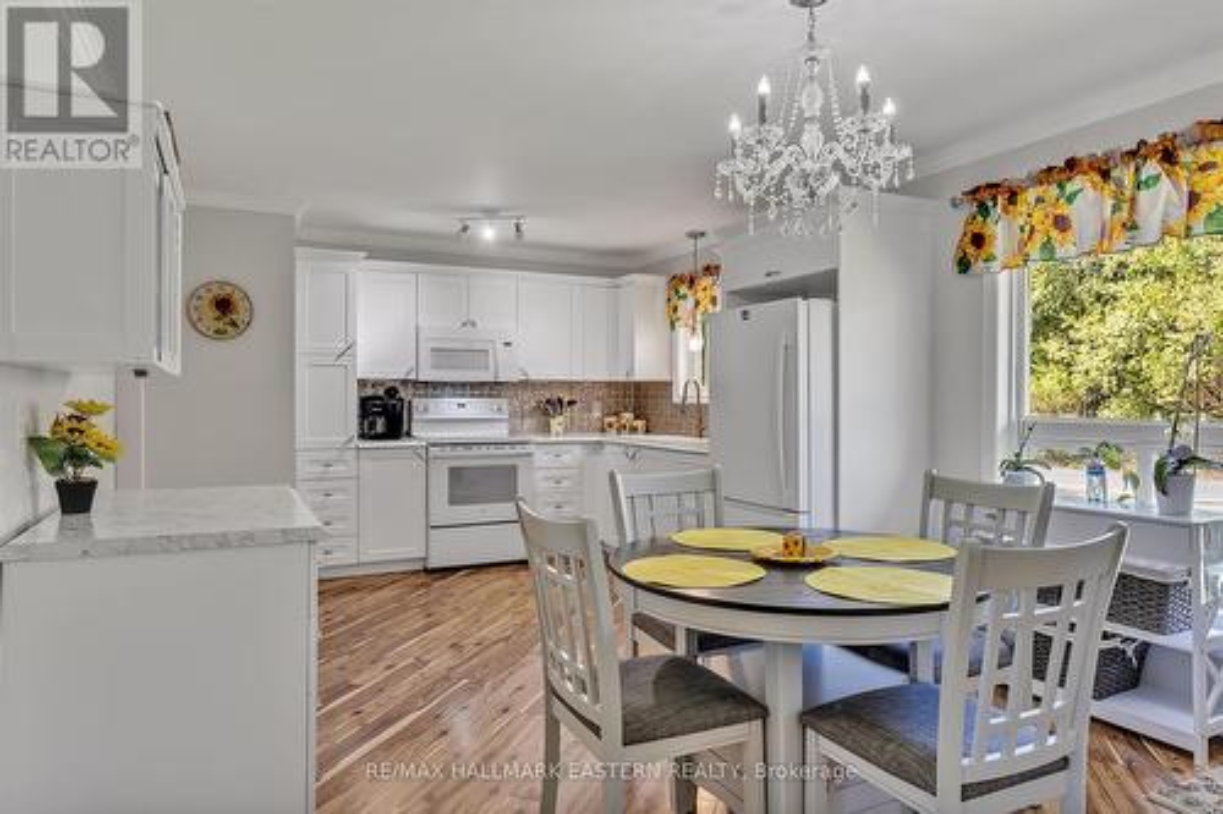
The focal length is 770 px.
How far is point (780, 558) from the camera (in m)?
2.19
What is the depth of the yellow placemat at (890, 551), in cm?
231.9
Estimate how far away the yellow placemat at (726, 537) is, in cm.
249.6
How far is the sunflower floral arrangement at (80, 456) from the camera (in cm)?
210.5
